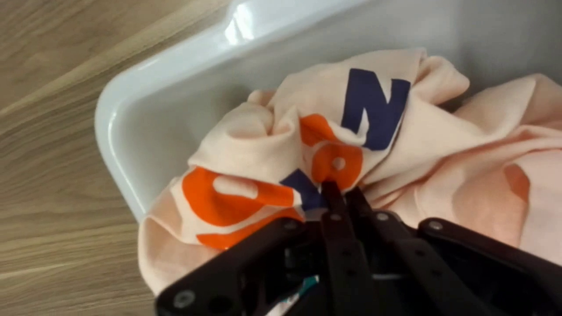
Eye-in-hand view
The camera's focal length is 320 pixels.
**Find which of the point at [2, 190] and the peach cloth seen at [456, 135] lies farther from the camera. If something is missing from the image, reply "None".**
the point at [2, 190]

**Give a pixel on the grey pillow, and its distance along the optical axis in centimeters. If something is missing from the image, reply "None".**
None

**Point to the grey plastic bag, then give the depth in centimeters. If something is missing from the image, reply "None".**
None

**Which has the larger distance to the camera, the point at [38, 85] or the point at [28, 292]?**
the point at [28, 292]

